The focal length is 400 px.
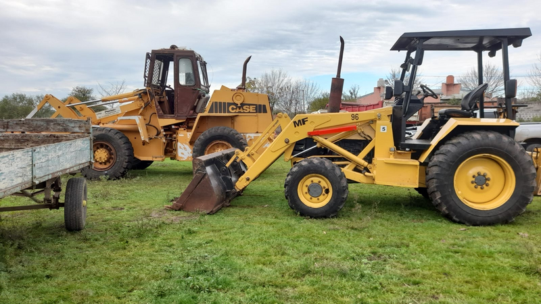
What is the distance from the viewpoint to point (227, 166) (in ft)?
23.4

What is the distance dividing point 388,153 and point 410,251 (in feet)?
6.62

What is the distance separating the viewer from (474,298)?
3379 millimetres

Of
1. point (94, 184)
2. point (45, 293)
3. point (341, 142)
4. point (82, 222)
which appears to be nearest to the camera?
point (45, 293)

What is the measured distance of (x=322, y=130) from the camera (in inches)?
257

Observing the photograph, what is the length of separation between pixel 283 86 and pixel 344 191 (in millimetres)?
25394

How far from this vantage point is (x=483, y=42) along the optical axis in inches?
251

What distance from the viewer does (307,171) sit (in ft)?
19.6

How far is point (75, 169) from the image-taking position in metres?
5.12

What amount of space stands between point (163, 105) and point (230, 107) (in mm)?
1960

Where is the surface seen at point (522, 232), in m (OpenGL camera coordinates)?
(3.32, -1.06, -5.31)

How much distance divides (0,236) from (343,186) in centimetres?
452

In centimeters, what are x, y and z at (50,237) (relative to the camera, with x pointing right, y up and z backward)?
(-276, -107, -505)

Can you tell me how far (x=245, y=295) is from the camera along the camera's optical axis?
3455 millimetres

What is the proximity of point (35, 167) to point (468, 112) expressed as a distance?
5.91m

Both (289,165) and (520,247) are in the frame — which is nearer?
(520,247)

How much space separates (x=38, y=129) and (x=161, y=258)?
319cm

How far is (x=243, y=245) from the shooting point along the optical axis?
476 centimetres

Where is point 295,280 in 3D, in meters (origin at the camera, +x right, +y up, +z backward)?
(0.24, -1.20, -3.77)

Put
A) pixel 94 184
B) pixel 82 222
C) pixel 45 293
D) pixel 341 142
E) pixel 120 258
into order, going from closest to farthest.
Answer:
pixel 45 293 < pixel 120 258 < pixel 82 222 < pixel 341 142 < pixel 94 184

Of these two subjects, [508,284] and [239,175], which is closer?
[508,284]

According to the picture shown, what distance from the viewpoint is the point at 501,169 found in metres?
5.79

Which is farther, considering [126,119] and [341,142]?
[126,119]
